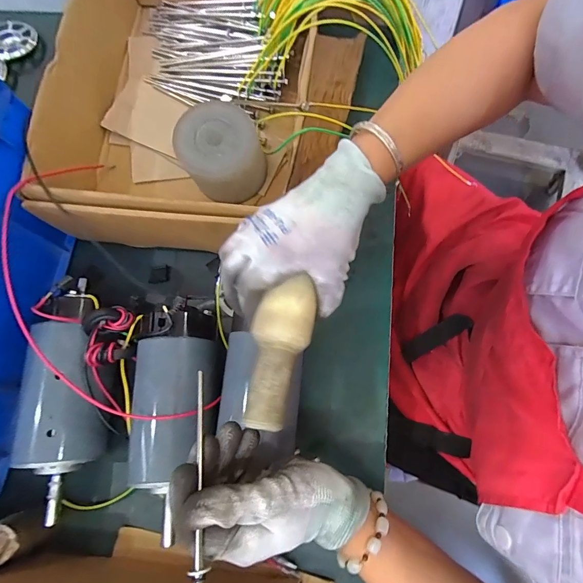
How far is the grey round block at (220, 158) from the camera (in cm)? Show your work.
Edge pixels: (219, 101), (219, 202)
Real size ≈ 11.3 cm
Size in the image = 202 - 101 = 101 px
Focal length ≈ 360 px
Distance = focal length * real size / size in the image = 360 * 11.3 / 101 = 40.3 cm
